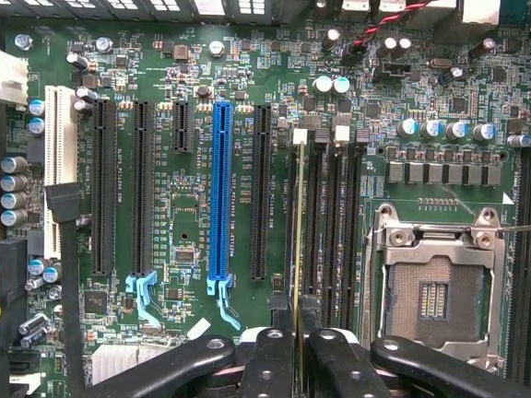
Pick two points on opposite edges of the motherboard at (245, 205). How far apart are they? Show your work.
Actual span ~ 26.7 cm
Opposite edges: (20, 208), (517, 203)
Span in pixels = sqrt((517 - 20)**2 + (208 - 203)**2) = 497 px
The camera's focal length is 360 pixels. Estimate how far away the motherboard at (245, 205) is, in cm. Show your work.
Depth = focal length * actual span / span in pixels = 360 * 26.7 / 497 = 19.3 cm
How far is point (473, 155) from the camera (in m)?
0.19
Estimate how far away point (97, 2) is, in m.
0.17
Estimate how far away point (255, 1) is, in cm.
16.3
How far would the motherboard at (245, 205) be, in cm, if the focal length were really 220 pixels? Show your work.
Depth = focal length * actual span / span in pixels = 220 * 26.7 / 497 = 11.8 cm
